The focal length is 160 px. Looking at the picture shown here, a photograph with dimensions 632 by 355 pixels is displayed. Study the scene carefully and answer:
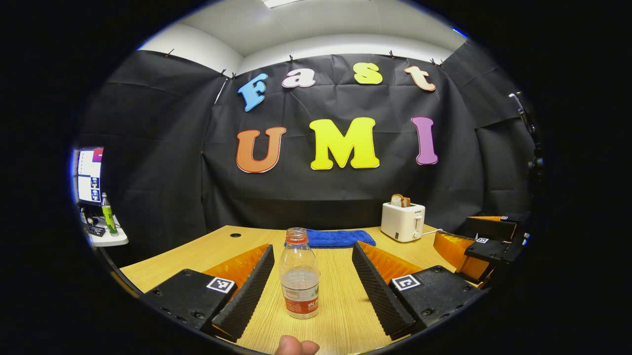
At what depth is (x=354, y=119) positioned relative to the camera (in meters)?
0.768

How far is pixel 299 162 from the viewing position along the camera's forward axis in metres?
0.783

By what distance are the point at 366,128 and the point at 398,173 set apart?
308mm

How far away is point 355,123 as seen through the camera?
0.765 m

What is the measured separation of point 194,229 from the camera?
687 millimetres

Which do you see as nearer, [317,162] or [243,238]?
[243,238]

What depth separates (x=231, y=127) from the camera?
849mm

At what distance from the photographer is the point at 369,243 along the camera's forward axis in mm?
516

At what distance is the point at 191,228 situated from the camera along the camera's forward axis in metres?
0.665

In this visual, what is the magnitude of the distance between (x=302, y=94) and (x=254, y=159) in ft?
1.696

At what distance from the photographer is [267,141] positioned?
0.822 m

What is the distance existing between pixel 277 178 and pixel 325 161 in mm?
261

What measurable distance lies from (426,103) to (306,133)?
77.9 centimetres

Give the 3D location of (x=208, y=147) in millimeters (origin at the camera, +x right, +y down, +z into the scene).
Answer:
(-675, -246, 813)

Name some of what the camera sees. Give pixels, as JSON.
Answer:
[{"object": "ceiling light panel", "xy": [277, 2]}, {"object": "desk", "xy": [340, 315]}, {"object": "monitor", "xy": [90, 175]}]

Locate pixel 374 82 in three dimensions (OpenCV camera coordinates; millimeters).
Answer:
(374, -713, 760)

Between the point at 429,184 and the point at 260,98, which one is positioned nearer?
the point at 429,184
